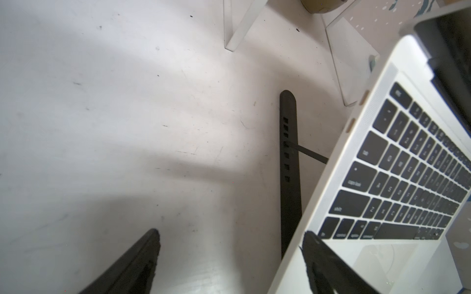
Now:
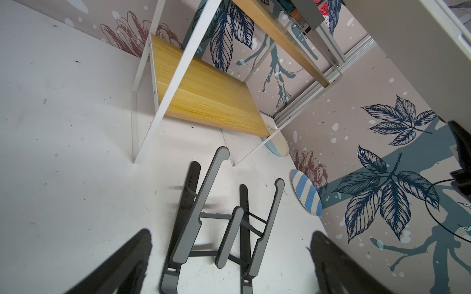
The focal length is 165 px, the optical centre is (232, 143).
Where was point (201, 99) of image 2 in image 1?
out of view
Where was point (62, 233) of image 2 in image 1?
[125, 116]
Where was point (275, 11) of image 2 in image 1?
out of view
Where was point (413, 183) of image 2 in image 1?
out of view
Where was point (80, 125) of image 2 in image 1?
out of view
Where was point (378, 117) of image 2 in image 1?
out of view
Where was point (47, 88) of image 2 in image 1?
out of view
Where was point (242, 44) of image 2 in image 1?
out of view
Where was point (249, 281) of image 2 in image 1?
hidden
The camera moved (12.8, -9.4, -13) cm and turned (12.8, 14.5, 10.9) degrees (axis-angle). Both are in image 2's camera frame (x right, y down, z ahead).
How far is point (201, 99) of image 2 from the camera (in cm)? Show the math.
Match in image 1: out of view, so can't triangulate
Depth by eye ≈ 32.6 cm
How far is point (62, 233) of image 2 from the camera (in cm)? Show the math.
Match in image 1: (125, 116)
Lens distortion: small, but non-square pixels can throw off triangulation
Depth by eye ≈ 23.4 cm
